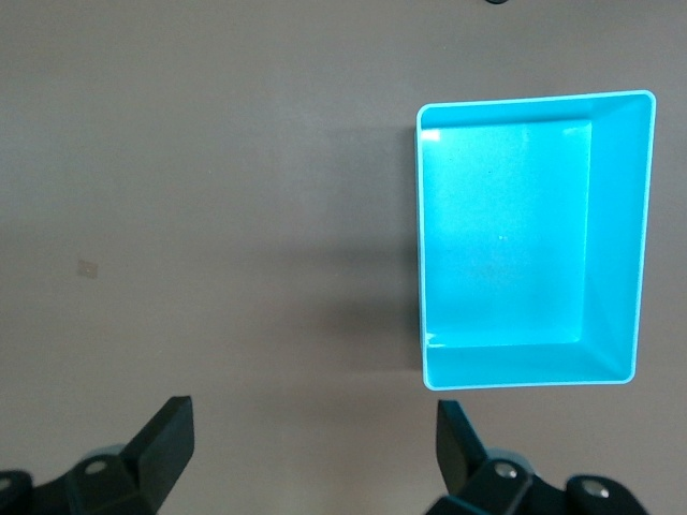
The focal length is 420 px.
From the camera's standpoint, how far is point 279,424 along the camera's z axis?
2.004 feet

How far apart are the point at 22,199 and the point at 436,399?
2.109 feet

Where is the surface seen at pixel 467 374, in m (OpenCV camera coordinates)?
(0.147, 0.140, 0.502)

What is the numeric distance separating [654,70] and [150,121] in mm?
635

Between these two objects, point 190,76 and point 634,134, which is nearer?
point 634,134

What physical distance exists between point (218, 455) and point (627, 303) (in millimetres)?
591

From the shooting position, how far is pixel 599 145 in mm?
505

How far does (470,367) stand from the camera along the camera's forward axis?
52.0 cm

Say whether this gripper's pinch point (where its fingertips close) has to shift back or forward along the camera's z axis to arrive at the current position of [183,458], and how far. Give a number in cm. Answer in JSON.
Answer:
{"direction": "back", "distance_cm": 2.1}

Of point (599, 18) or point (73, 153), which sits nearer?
point (599, 18)

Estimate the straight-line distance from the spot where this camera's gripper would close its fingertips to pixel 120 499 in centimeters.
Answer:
8.1

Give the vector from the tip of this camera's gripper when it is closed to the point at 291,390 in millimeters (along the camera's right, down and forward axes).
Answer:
(-68, 130, 436)

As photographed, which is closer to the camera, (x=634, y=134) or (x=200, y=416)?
(x=634, y=134)

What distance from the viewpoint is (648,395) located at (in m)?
0.58

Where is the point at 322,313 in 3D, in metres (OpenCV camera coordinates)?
(-0.033, 0.076, 0.577)

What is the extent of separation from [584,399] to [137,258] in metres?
0.66

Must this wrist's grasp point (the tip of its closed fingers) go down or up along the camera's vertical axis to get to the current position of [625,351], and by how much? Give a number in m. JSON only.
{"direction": "down", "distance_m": 0.047}

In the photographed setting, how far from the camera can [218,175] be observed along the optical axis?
0.55m

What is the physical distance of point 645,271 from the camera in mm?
546

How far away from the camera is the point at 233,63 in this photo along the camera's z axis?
524 millimetres

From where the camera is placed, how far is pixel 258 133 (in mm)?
537

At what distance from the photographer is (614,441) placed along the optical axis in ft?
1.94

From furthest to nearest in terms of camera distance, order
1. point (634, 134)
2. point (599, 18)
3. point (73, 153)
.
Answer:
1. point (73, 153)
2. point (599, 18)
3. point (634, 134)

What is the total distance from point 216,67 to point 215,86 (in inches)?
0.93

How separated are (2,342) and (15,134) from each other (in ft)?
0.99

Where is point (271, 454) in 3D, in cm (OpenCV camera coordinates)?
(-11.3, 29.3, 62.0)

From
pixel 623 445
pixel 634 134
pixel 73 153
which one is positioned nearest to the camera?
pixel 634 134
